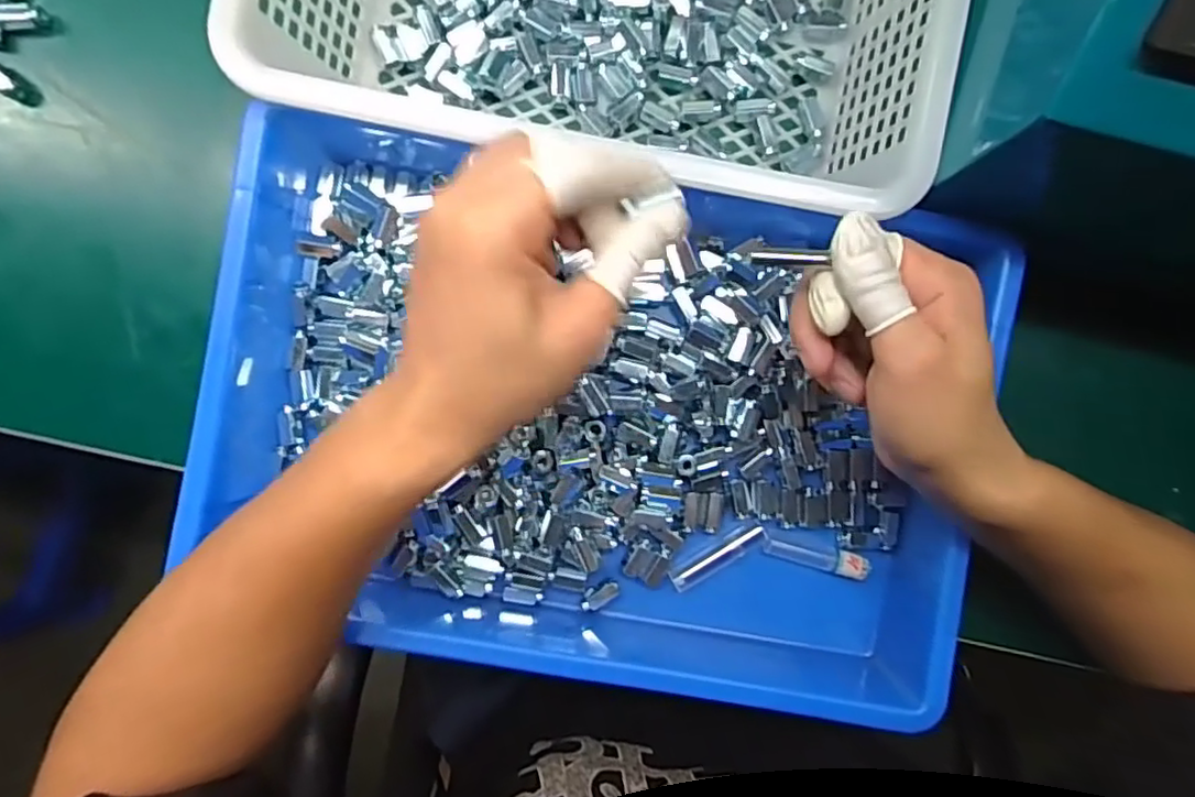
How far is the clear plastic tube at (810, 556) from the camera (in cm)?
38.8
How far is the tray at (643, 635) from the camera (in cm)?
36.1
